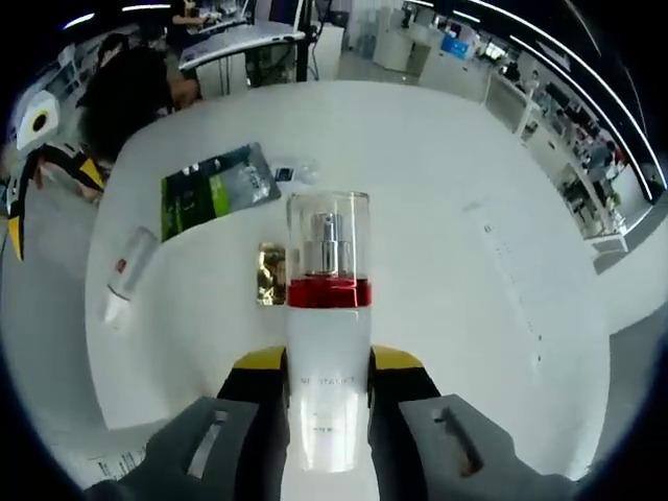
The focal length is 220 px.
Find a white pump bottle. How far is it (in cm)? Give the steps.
Pixel: (329, 313)
Opposite edges: (287, 332), (370, 332)
Size in pixels = 370 - 287 = 83 px
True size: about 3.5 cm
Depth = focal length * true size / size in pixels = 220 * 3.5 / 83 = 9.3 cm
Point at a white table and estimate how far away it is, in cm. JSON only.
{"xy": [438, 177], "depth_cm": 30.8}
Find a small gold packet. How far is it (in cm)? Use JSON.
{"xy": [272, 273], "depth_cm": 21.2}
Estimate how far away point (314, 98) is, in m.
0.38
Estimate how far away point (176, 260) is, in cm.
20.3
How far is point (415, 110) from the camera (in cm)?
41.4
